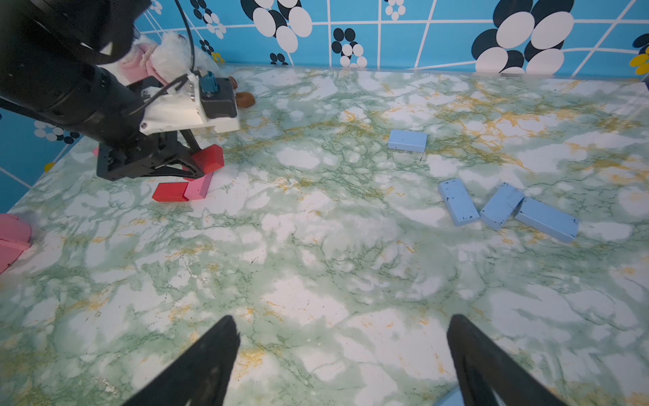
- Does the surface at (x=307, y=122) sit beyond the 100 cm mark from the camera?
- No
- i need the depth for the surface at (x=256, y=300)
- 29.4 cm
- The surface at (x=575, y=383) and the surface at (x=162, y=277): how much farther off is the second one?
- 10.6 cm
